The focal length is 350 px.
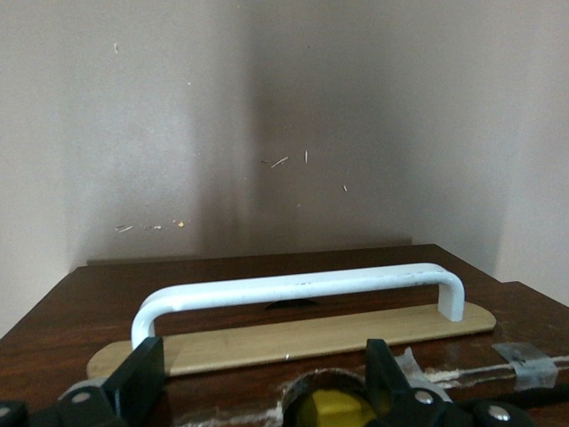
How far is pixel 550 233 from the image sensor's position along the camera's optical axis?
0.38m

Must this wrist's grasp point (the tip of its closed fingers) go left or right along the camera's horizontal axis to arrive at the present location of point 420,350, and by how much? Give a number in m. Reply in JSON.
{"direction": "right", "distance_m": 0.076}

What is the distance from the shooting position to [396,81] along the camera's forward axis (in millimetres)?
301

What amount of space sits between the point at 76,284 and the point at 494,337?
28.1 cm

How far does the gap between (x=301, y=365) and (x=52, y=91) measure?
260mm

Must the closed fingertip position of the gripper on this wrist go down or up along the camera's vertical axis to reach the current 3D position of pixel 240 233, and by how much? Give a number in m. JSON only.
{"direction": "up", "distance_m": 0.048}

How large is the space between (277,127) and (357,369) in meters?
0.20

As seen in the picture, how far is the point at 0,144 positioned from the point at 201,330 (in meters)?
0.21

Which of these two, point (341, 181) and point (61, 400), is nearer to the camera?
point (61, 400)

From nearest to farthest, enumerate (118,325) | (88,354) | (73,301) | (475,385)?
(475,385), (88,354), (118,325), (73,301)

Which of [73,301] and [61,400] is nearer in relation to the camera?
[61,400]

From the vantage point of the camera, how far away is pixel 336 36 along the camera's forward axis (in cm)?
28.2

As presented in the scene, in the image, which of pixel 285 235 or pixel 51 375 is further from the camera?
pixel 285 235

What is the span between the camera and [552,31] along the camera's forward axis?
1.040 ft

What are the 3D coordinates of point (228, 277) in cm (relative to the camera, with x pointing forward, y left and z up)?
(27.1, 4.6, -4.8)

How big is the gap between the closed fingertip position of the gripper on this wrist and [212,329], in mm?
42

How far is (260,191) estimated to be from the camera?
0.994ft

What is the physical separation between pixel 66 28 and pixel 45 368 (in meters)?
0.23

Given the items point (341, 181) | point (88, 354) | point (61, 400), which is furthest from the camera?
point (341, 181)

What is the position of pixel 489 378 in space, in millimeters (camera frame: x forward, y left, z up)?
(153, -91, -72)

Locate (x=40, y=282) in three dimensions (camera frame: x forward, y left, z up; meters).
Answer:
(0.286, 0.207, -0.055)

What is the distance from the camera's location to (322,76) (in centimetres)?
28.8

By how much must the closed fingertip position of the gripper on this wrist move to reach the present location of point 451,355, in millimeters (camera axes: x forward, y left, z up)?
(1, -90, -4)

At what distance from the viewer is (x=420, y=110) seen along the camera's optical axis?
1.025ft

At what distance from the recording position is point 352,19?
0.920 ft

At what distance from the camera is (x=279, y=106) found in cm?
28.7

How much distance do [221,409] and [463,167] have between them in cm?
30.8
